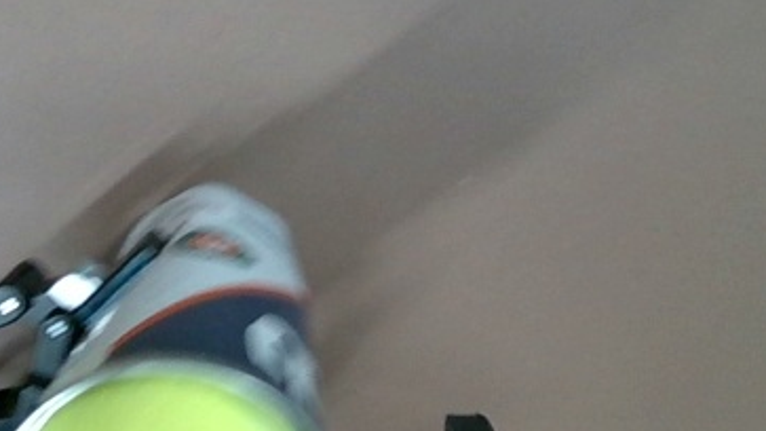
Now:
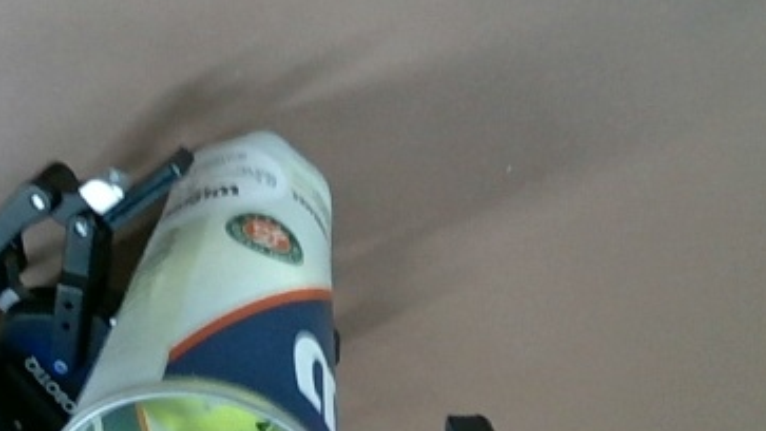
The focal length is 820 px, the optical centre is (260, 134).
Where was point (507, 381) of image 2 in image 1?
[515, 404]
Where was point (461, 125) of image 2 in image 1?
[407, 147]
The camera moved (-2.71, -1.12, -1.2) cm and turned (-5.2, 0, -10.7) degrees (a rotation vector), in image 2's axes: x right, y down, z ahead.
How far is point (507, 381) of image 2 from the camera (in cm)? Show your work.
Match in image 1: (515, 404)
Lens distortion: small
With the camera's turn undone = (515, 404) rotated by (5.2, 0, 10.7) degrees = (462, 365)
Disparity in x = 462 − 507 = -45 px
Pixels from centre = 462 − 260 = 202 px
Depth = (focal length × move right − pixels from centre × move ahead) / disparity = (820 × (-2.71) − 202 × (-1.2)) / (-45) = (-2222.2 − (-242.4)) / (-45) = -1979.8 / (-45) = 44.0 cm
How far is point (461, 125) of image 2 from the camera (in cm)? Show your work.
Match in image 1: (407, 147)
Lens distortion: small
With the camera's turn undone = (407, 147) rotated by (5.2, 0, 10.7) degrees = (409, 100)
Disparity in x = 409 − 461 = -52 px
Pixels from centre = 409 − 260 = 149 px
Depth = (focal length × move right − pixels from centre × move ahead) / disparity = (820 × (-2.71) − 149 × (-1.2)) / (-52) = (-2222.2 − (-178.8)) / (-52) = -2043.4 / (-52) = 39.3 cm
